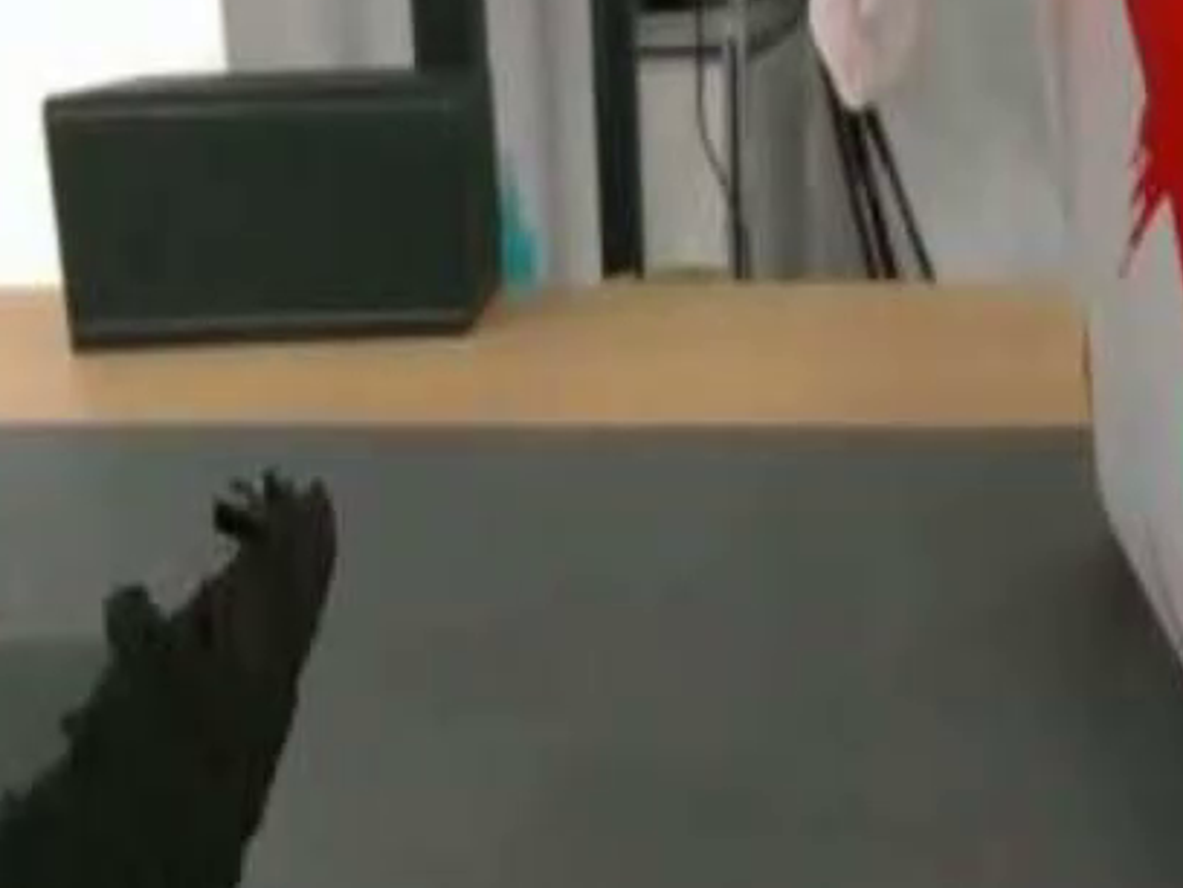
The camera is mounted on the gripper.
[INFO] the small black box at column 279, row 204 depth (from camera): 0.71m
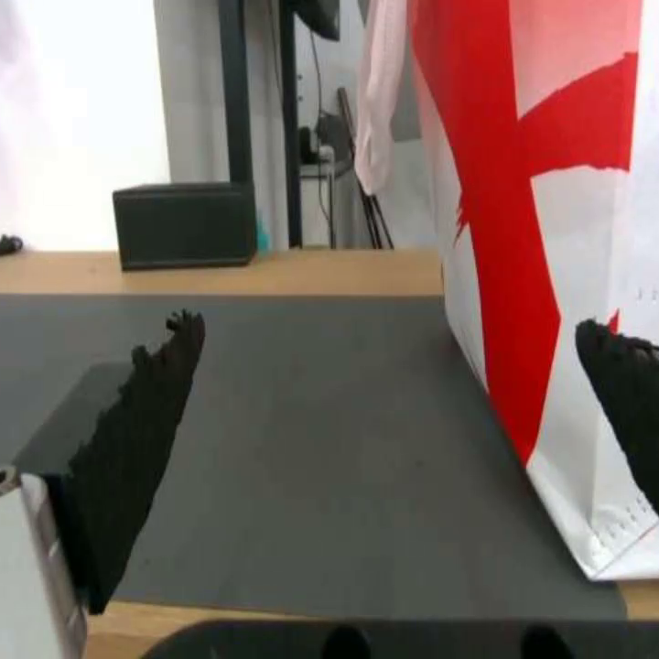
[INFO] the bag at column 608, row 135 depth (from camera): 0.17m
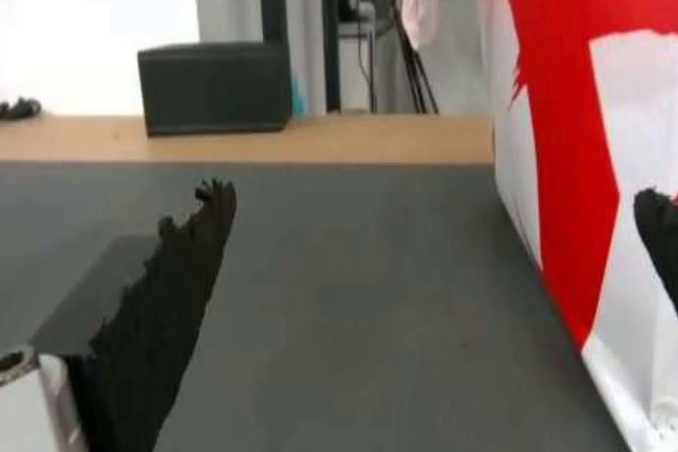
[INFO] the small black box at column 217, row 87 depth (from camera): 0.71m
